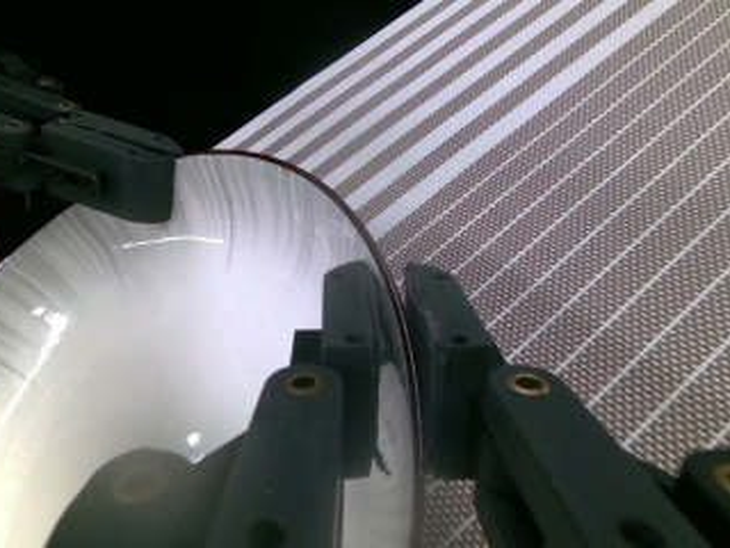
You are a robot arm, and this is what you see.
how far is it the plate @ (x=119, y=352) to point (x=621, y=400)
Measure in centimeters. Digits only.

16.6

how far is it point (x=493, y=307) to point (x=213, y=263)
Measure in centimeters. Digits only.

9.8

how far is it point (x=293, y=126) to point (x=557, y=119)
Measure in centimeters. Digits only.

14.5

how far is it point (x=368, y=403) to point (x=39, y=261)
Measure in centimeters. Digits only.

15.7

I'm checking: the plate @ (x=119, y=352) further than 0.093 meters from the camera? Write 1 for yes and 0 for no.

1

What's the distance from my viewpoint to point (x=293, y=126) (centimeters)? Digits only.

28.9

